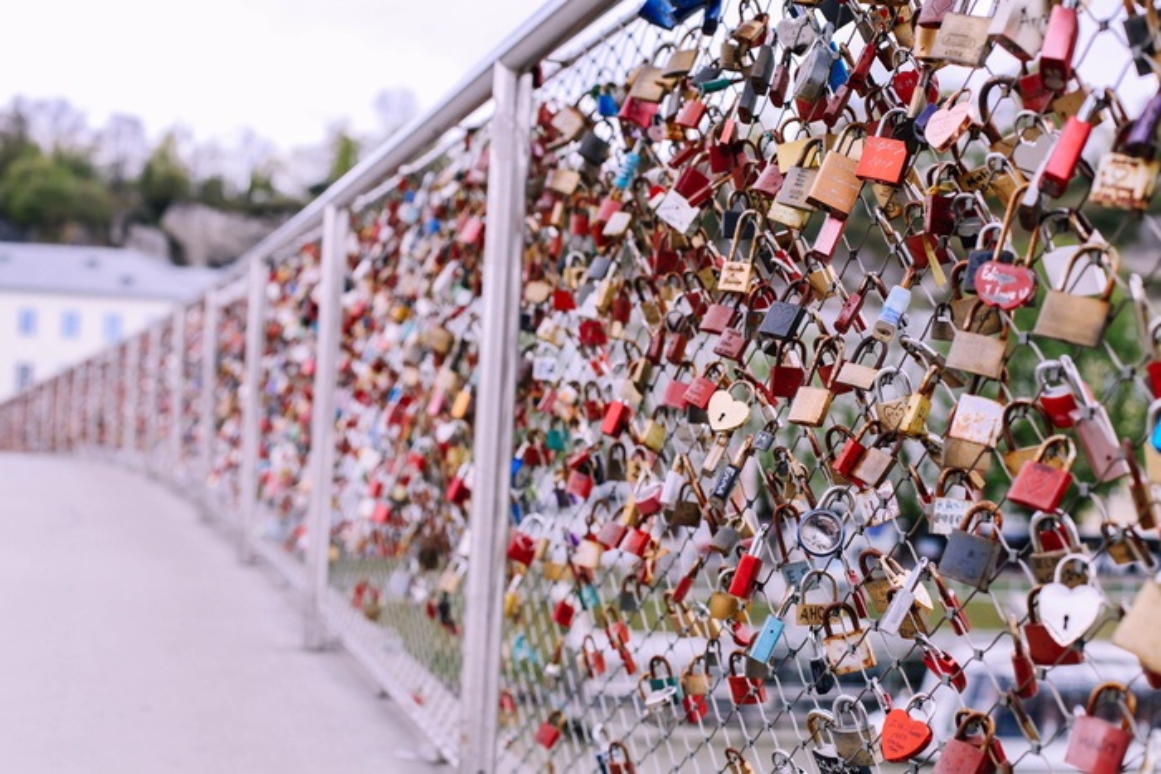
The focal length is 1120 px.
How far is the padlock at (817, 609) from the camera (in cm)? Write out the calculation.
Edge pixels: (817, 569), (817, 626)
Real size ~ 5.9 cm
Size in the image = 626 - 569 = 57 px
Distance from the camera = focal length * real size / size in the image = 1120 * 5.9 / 57 = 115.9 cm
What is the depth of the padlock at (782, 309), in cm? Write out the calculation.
Edge pixels: (799, 279), (774, 340)
Real size ~ 7.1 cm
Size in the image = sqrt((799 - 774)**2 + (340 - 279)**2) = 66 px
Distance from the camera = focal length * real size / size in the image = 1120 * 7.1 / 66 = 120.5 cm
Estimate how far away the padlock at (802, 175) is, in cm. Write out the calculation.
Edge pixels: (813, 139), (802, 210)
Real size ~ 7.5 cm
Size in the image = sqrt((813 - 802)**2 + (210 - 139)**2) = 72 px
Distance from the camera = focal length * real size / size in the image = 1120 * 7.5 / 72 = 116.7 cm
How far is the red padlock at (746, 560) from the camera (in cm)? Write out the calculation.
Edge pixels: (764, 528), (739, 599)
Real size ~ 8.3 cm
Size in the image = sqrt((764 - 739)**2 + (599 - 528)**2) = 75 px
Distance from the camera = focal length * real size / size in the image = 1120 * 8.3 / 75 = 123.9 cm
